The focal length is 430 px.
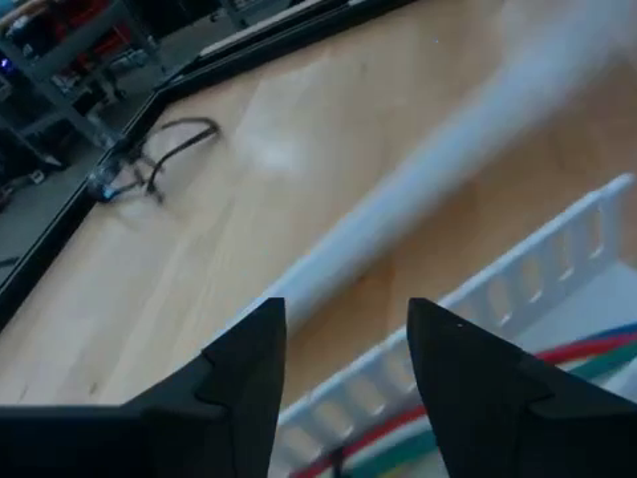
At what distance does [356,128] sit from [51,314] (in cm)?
28.4

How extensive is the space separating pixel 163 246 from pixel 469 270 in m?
0.234

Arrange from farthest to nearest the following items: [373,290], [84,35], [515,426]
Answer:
[84,35], [373,290], [515,426]

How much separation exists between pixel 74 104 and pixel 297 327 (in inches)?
154.59

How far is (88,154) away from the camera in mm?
3304

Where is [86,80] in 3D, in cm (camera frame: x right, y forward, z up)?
(-192.8, 353.8, 132.0)

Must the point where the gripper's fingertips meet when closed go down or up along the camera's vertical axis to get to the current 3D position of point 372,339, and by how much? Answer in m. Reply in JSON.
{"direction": "down", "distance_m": 0.025}

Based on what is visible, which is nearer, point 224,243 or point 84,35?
point 224,243

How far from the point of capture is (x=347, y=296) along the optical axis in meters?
0.219

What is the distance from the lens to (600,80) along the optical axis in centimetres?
24.7

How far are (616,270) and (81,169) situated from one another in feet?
11.578

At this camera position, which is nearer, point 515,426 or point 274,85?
point 515,426

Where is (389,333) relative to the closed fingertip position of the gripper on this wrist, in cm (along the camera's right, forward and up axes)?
(2.3, 8.3, -2.2)

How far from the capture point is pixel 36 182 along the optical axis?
3480 millimetres

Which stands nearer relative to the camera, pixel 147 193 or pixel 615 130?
pixel 615 130

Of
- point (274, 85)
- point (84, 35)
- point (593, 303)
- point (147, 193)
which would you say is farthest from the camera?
point (84, 35)

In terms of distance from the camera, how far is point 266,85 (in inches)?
18.72

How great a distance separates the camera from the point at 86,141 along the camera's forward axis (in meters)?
3.578

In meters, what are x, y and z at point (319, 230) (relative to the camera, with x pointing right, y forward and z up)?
(0.000, 0.265, 0.005)

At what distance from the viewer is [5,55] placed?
2.737 m

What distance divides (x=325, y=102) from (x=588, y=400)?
1.160 ft

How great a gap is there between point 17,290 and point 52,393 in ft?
0.514

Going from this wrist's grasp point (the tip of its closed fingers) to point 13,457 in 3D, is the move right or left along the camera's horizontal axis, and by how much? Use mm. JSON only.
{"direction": "left", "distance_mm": 34}

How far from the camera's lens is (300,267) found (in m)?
0.249

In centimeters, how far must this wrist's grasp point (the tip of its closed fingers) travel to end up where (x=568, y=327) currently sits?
10.0

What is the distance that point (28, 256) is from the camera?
15.56 inches

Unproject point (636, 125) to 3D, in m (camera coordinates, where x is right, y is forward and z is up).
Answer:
(0.157, 0.213, 0.056)
